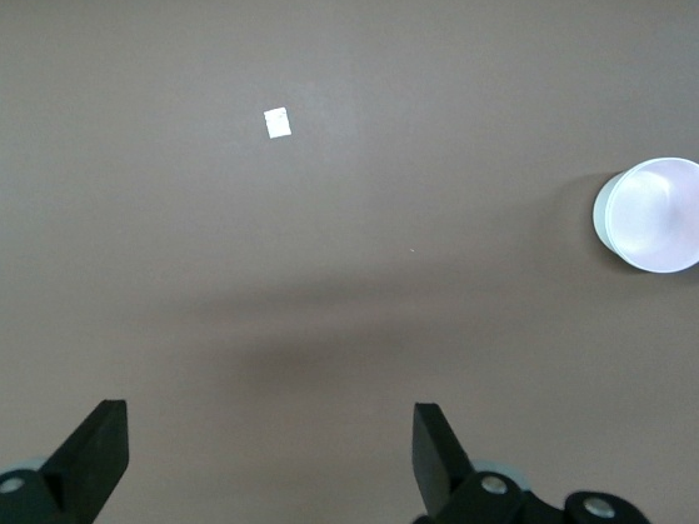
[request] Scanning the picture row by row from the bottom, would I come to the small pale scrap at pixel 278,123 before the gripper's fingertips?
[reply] no
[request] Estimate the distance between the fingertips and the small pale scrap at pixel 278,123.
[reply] 42 centimeters
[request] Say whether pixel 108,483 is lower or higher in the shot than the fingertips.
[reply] lower
